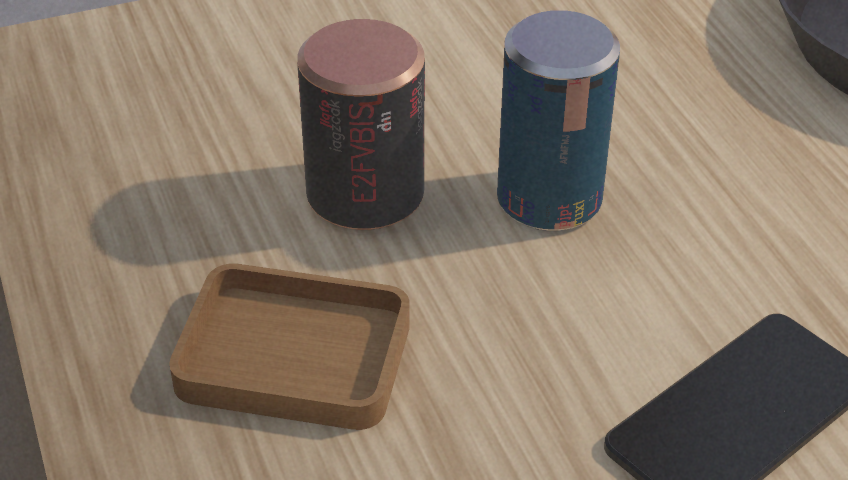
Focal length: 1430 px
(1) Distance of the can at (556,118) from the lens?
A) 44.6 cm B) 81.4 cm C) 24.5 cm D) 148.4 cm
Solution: B
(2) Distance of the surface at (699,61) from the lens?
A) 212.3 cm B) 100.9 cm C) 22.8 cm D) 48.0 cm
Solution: B
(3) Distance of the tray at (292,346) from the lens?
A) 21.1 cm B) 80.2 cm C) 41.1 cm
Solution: B
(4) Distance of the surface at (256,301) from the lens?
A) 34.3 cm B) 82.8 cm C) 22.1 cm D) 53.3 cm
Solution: B
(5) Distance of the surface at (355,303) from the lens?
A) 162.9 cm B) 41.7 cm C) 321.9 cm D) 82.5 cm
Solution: D
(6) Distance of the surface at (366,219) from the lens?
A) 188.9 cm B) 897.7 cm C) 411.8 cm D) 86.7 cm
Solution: D
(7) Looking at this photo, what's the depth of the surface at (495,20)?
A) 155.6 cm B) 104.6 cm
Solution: B
